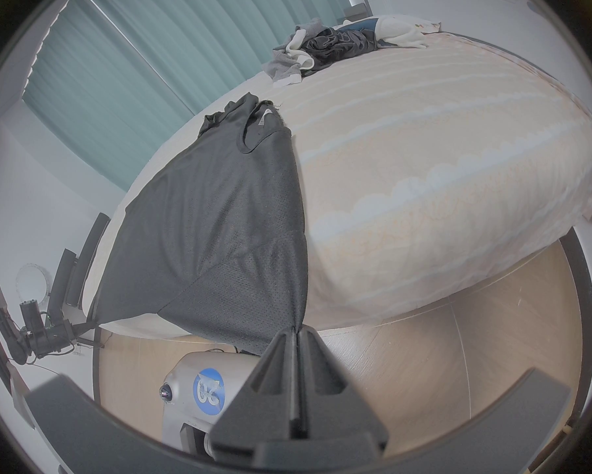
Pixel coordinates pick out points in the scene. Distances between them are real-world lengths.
Q: How distant is the spot at (232,142) from the spot at (251,134)?
A: Measured point to point, the spot at (251,134) and the spot at (232,142) are 3.5 cm apart.
Q: How distant is the spot at (290,226) from the spot at (146,152)?
A: Measured point to point, the spot at (146,152) and the spot at (290,226) are 238.7 cm apart.
Q: How distant is the spot at (306,221) from the spot at (415,175)?
A: Measured point to point, the spot at (415,175) and the spot at (306,221) are 8.1 cm apart.
Q: which one is more distant the spot at (251,134) or the spot at (203,365)
A: When the spot at (251,134) and the spot at (203,365) are compared by camera distance, the farther is the spot at (203,365).
